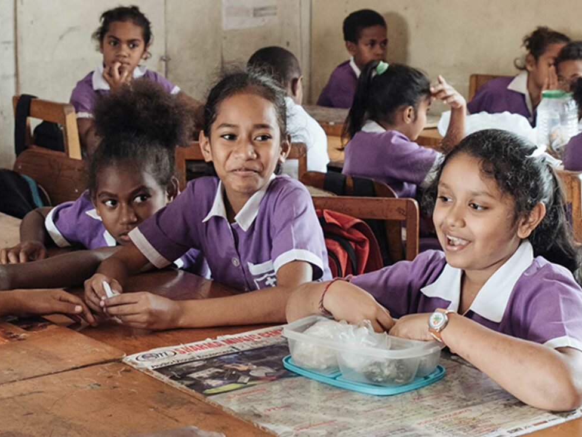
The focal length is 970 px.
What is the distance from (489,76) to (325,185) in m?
2.87

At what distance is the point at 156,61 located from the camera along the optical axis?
5855 mm

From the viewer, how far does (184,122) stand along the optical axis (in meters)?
2.43

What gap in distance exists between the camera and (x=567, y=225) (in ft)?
5.27

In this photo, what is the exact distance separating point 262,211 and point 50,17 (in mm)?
3790

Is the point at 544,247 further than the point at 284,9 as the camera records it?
No

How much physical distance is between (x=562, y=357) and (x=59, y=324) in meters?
0.89

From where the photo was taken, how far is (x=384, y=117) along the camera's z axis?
348 cm

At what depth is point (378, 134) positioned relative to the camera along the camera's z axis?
133 inches

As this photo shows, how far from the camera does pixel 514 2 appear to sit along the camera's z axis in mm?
5368

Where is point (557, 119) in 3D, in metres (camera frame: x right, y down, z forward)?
(1.06, -0.39, 3.82)

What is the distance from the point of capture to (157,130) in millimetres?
2386

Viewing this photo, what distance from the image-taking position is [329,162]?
12.5ft

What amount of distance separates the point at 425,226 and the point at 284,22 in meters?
3.46

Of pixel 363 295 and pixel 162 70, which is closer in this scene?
pixel 363 295

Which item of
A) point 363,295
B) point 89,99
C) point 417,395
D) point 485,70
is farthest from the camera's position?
point 485,70

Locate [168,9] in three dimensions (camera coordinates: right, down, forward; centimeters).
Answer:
(-74, -126, 585)

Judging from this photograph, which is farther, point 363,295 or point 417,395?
point 363,295

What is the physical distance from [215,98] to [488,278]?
80 cm

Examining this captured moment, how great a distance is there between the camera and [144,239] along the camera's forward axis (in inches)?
82.6

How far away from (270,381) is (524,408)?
13.5 inches

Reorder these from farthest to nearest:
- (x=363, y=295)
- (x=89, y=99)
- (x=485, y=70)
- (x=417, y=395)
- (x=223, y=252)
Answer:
(x=485, y=70) → (x=89, y=99) → (x=223, y=252) → (x=363, y=295) → (x=417, y=395)

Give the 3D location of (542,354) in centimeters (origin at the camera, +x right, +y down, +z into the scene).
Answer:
(33, 18, 127)
